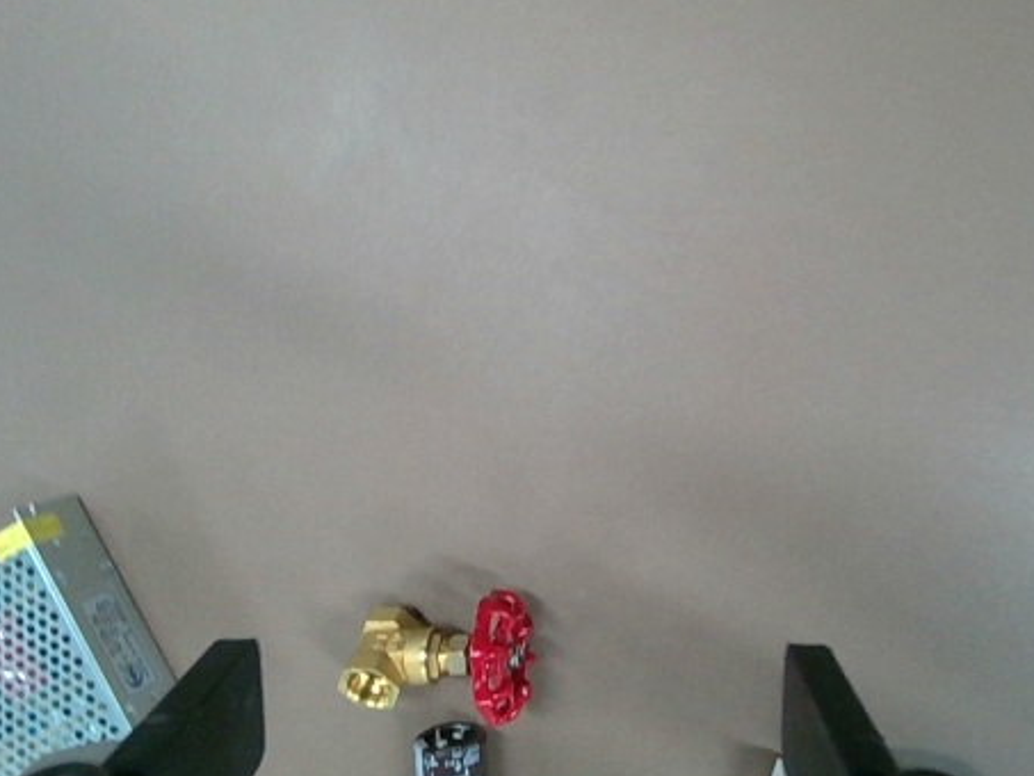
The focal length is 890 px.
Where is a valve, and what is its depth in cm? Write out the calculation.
Location: (400, 653)
Edge pixels: (361, 638), (530, 661)
Size in the image = sqrt((530 - 361)**2 + (661 - 638)**2) = 171 px
Actual size ~ 7.1 cm
Distance = focal length * actual size / size in the image = 890 * 7.1 / 171 = 37.0 cm
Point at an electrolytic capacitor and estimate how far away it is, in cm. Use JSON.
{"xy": [450, 747], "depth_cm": 36.2}
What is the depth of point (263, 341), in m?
0.390
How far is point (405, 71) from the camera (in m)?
0.381
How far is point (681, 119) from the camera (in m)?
0.369
